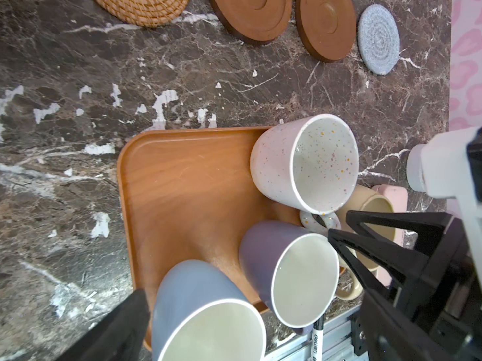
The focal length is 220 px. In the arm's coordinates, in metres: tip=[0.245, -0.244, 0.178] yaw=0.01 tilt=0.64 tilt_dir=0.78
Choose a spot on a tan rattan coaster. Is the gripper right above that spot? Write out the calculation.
Tan rattan coaster: at (143, 1)
Spot straight below the gripper: (177, 221)
Error right in the picture ≈ -0.030 m
Error up in the picture ≈ 0.204 m
Picture right, in the arm's axes = (cos(yaw), sin(yaw)) = (cos(0.01), sin(0.01)) = (1.000, 0.010)
Picture up, in the arm's axes = (-sin(yaw), cos(yaw)) = (-0.010, 1.000)
Move = error right * picture right + error up * picture up = -0.030 * (1.000, 0.010) + 0.204 * (-0.010, 1.000) = (-0.032, 0.204) m
New position = tip + move = (0.245, -0.244) + (-0.032, 0.204) = (0.213, -0.040) m
Distance to move = sqrt((-0.032)^2 + 0.204^2) = 0.206 m
Lined up (within 0.02 m)? 0.206 >= 0.02, so no
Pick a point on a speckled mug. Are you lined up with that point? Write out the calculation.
Speckled mug: at (305, 153)
Spot straight below the gripper: (177, 221)
Error right in the picture ≈ 0.140 m
Error up in the picture ≈ 0.070 m
Picture right, in the arm's axes = (cos(yaw), sin(yaw)) = (cos(0.01), sin(0.01)) = (1.000, 0.010)
Picture up, in the arm's axes = (-sin(yaw), cos(yaw)) = (-0.010, 1.000)
Move = error right * picture right + error up * picture up = 0.140 * (1.000, 0.010) + 0.070 * (-0.010, 1.000) = (0.139, 0.071) m
New position = tip + move = (0.245, -0.244) + (0.139, 0.071) = (0.384, -0.173) m
Distance to move = sqrt(0.139^2 + 0.071^2) = 0.156 m
Lined up (within 0.02 m)? 0.156 >= 0.02, so no
